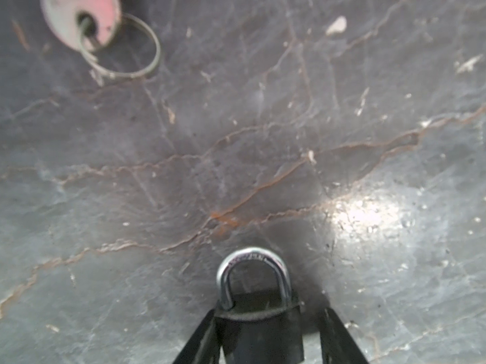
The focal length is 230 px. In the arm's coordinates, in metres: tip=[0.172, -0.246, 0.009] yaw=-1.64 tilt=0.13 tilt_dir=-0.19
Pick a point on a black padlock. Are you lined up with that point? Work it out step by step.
Black padlock: at (259, 338)
Where the gripper would land: (267, 324)
Error right in the image: about -0.004 m
Error up in the image: about 0.008 m (measured parallel to the ground, though from here the point appears below the landing spot)
Image right, in the arm's axes = (cos(yaw), sin(yaw)) = (cos(-1.64), sin(-1.64)) = (-0.069, -0.998)
Image up, in the arm's axes = (-sin(yaw), cos(yaw)) = (0.998, -0.069)
Move = error right * image right + error up * image up = -0.004 * (-0.069, -0.998) + 0.008 * (0.998, -0.069) = (0.008, 0.003) m
Goal = tip + move = (0.172, -0.246) + (0.008, 0.003) = (0.180, -0.243) m
Distance to move = sqrt(0.008^2 + 0.003^2) = 0.009 m
Lined up (within 0.02 m)? 0.009 < 0.02, so yes
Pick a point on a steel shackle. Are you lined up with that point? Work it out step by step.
Steel shackle: at (252, 275)
Where the gripper would land: (267, 324)
Error right in the image: about -0.007 m
Error up in the image: about 0.022 m
Image right, in the arm's axes = (cos(yaw), sin(yaw)) = (cos(-1.64), sin(-1.64)) = (-0.069, -0.998)
Image up, in the arm's axes = (-sin(yaw), cos(yaw)) = (0.998, -0.069)
Move = error right * image right + error up * image up = -0.007 * (-0.069, -0.998) + 0.022 * (0.998, -0.069) = (0.022, 0.005) m
Goal = tip + move = (0.172, -0.246) + (0.022, 0.005) = (0.194, -0.241) m
Distance to move = sqrt(0.022^2 + 0.005^2) = 0.023 m
Lined up (within 0.02 m)? 0.023 >= 0.02, so no
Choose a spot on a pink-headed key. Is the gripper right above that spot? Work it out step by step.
Pink-headed key: at (78, 17)
Where the gripper would land: (267, 324)
Error right in the image: about -0.049 m
Error up in the image: about 0.100 m
Image right, in the arm's axes = (cos(yaw), sin(yaw)) = (cos(-1.64), sin(-1.64)) = (-0.069, -0.998)
Image up, in the arm's axes = (-sin(yaw), cos(yaw)) = (0.998, -0.069)
Move = error right * image right + error up * image up = -0.049 * (-0.069, -0.998) + 0.100 * (0.998, -0.069) = (0.103, 0.042) m
Goal = tip + move = (0.172, -0.246) + (0.103, 0.042) = (0.275, -0.204) m
Distance to move = sqrt(0.103^2 + 0.042^2) = 0.111 m
Lined up (within 0.02 m)? 0.111 >= 0.02, so no
